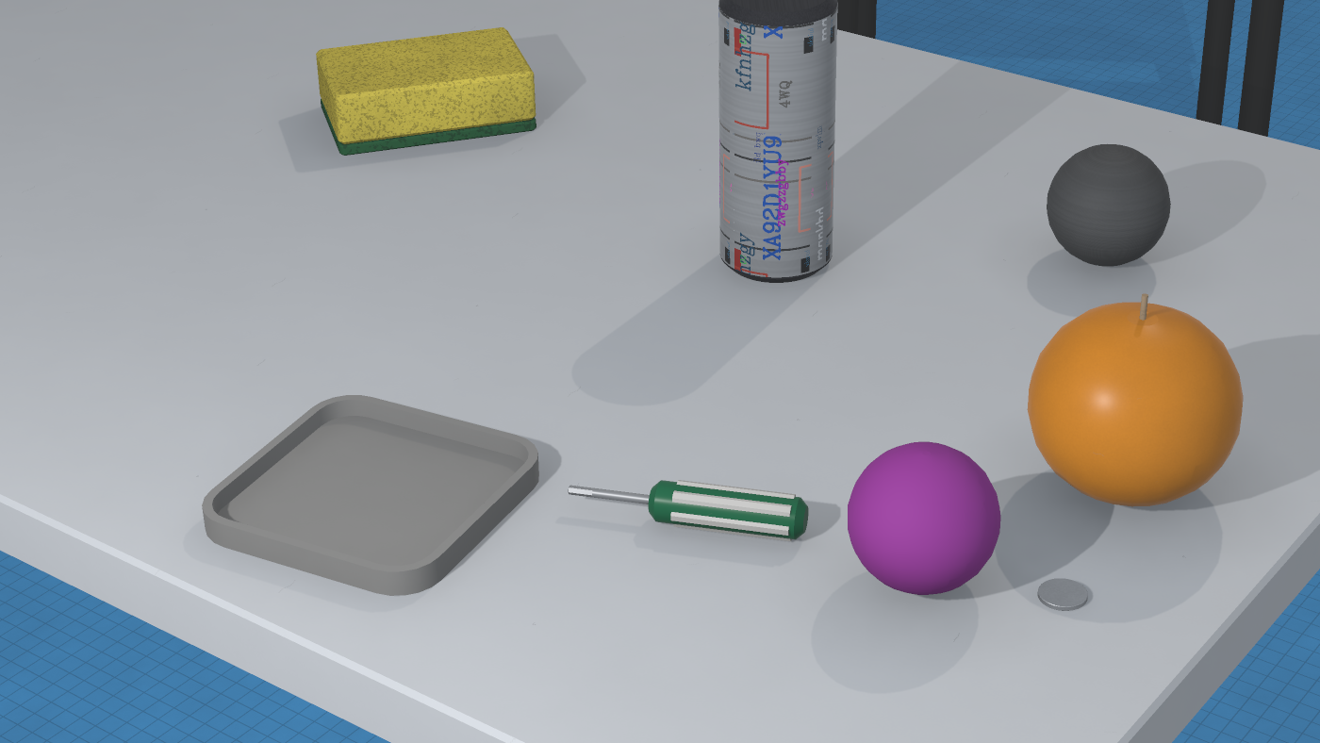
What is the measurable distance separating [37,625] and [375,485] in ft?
3.448

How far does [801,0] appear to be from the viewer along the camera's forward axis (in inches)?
41.25

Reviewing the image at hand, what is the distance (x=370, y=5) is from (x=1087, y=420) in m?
0.663

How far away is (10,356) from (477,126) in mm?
298

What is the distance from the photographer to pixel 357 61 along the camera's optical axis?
1.255 meters

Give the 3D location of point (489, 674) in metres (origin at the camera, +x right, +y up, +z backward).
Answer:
(-0.061, -0.109, -0.850)

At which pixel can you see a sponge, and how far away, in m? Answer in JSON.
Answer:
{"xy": [425, 90], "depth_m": 1.227}

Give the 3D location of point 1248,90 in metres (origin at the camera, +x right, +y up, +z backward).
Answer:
(0.536, 0.256, -2.158)

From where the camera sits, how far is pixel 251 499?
0.946 m

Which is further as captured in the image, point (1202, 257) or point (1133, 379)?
point (1202, 257)

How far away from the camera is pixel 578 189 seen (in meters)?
1.193

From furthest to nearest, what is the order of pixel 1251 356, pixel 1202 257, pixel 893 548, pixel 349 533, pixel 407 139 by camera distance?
pixel 407 139
pixel 1202 257
pixel 1251 356
pixel 349 533
pixel 893 548

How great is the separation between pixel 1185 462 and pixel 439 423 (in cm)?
30.2

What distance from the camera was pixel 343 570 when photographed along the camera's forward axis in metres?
0.897

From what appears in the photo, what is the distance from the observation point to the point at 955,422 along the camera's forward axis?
3.258 feet

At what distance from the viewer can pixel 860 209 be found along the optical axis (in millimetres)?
1168

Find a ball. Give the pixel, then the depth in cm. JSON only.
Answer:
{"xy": [923, 518], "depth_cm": 85.2}

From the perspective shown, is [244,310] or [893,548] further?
[244,310]

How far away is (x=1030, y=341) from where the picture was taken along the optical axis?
1051 millimetres
